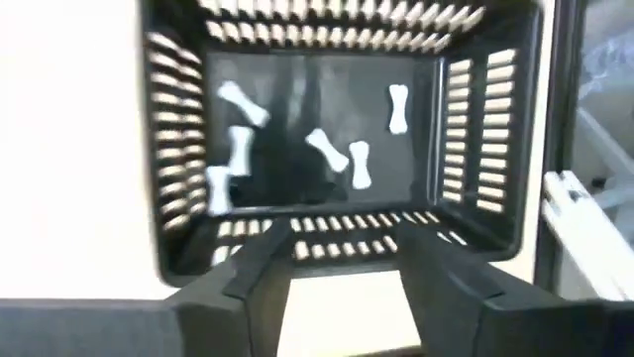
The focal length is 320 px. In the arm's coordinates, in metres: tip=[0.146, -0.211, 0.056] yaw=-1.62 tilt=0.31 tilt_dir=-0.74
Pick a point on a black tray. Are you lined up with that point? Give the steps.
Black tray: pixel (475, 119)
Spot straight below the gripper: (316, 205)
Offset right in the picture ≈ 0.074 m
Offset up in the picture ≈ 0.044 m
Picture right, in the arm's axes = (cos(yaw), sin(yaw)) = (cos(-1.62), sin(-1.62)) = (-0.049, -0.999)
Picture up, in the arm's axes = (-sin(yaw), cos(yaw)) = (0.999, -0.049)
Move = offset right × picture right + offset up × picture up = 0.074 × (-0.049, -0.999) + 0.044 × (0.999, -0.049) = (0.040, -0.076) m
New position = tip + move = (0.146, -0.211) + (0.040, -0.076) = (0.186, -0.287) m
Length of the move = √(0.040² + (-0.076)²) = 0.086 m
Lined up (within 0.02 m)? 0.086 ≥ 0.02, so no
